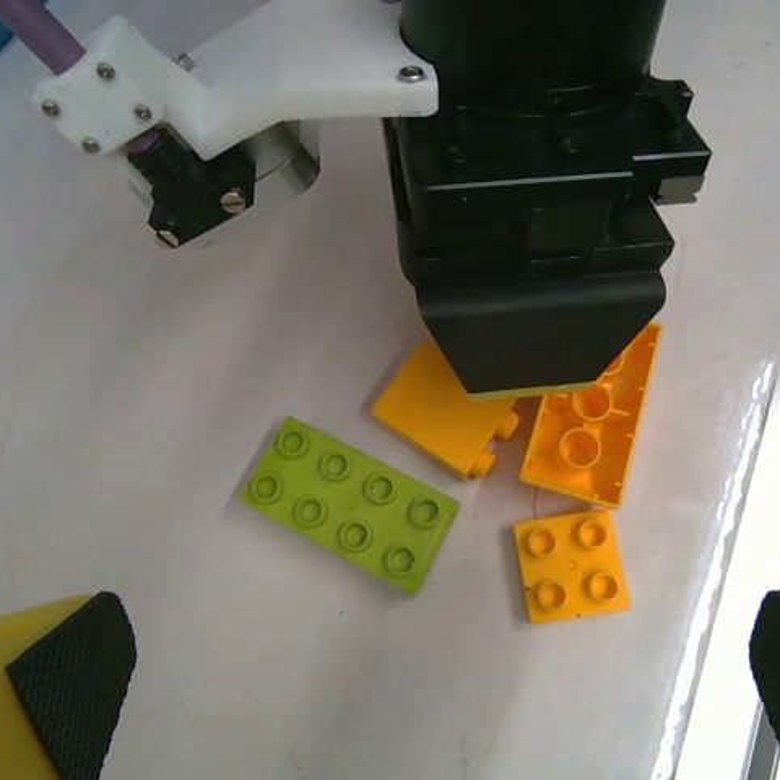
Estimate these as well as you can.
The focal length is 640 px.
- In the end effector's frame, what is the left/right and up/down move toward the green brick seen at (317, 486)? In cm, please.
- Go 3.7 centimetres left and 4.3 centimetres down.
